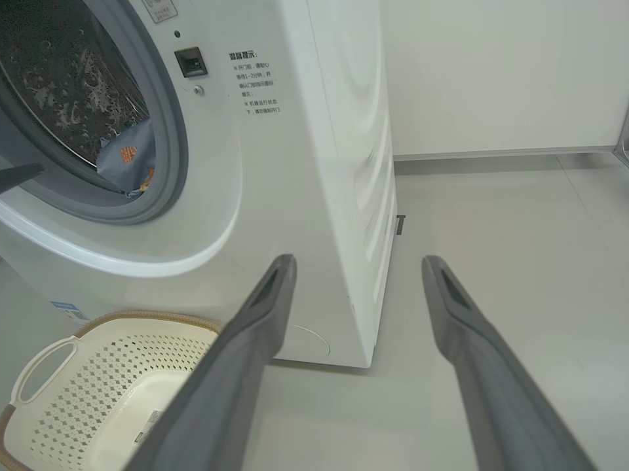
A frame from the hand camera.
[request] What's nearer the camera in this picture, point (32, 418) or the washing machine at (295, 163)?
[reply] The washing machine at (295, 163)
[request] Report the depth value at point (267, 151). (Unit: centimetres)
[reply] ~28 cm
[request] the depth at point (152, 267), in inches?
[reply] ~18 in
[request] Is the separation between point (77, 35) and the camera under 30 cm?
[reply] Nope
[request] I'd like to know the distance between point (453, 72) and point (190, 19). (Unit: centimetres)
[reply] ~69 cm
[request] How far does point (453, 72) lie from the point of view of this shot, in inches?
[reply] ~29 in
